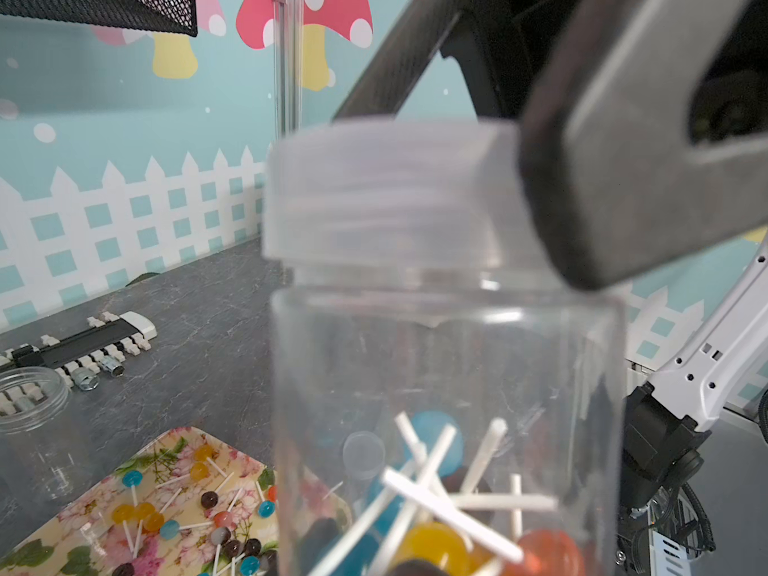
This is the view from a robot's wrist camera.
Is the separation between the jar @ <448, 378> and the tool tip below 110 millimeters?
yes
